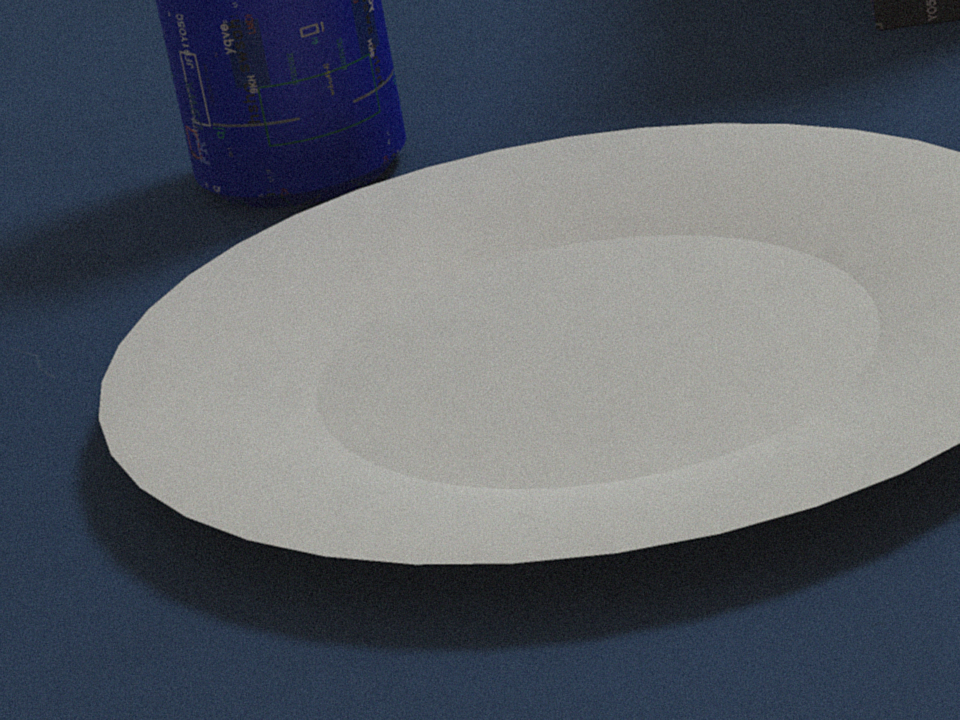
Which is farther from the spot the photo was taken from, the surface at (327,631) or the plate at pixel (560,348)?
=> the plate at pixel (560,348)
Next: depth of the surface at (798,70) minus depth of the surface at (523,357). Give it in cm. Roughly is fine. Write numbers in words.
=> sixteen centimetres
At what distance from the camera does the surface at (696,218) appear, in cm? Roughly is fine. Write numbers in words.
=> sixty-six centimetres
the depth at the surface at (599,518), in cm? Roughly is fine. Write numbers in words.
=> fifty-two centimetres
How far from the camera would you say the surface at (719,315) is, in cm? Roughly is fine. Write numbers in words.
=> sixty-two centimetres
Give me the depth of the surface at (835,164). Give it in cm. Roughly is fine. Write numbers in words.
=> sixty-seven centimetres
